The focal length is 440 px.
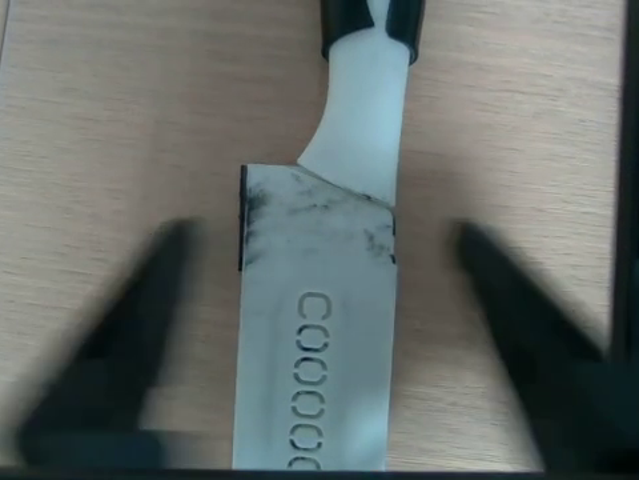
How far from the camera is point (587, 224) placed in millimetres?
135

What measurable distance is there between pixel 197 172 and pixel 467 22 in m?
0.097

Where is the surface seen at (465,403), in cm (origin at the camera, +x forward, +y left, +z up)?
(12.6, -4.1, -4.7)

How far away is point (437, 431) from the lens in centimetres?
12.4

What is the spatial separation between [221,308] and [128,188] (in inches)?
1.77

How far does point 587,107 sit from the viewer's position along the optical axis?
138mm

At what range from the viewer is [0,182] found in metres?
0.122

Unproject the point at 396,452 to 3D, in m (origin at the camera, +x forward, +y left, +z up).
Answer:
(0.125, -0.022, -0.061)

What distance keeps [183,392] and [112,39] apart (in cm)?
10.9

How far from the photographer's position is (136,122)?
0.127m

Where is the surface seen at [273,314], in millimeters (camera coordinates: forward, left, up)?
(115, 12, -20)

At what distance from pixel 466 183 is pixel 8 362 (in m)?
0.143

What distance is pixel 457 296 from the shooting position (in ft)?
0.425

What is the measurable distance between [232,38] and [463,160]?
3.16 inches

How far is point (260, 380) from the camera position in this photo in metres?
0.113

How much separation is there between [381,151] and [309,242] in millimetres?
32

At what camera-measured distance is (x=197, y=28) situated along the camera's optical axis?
0.131m

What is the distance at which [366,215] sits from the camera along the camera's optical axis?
4.71 inches
